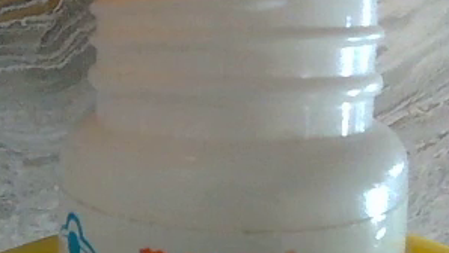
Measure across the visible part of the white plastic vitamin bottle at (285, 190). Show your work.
True span ~ 4.2 cm
Edge pixels: (64, 190), (406, 190)
Span in pixels = 406 - 64 = 342 px
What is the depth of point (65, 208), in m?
0.072
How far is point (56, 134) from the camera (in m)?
0.127
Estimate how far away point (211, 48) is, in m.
0.065
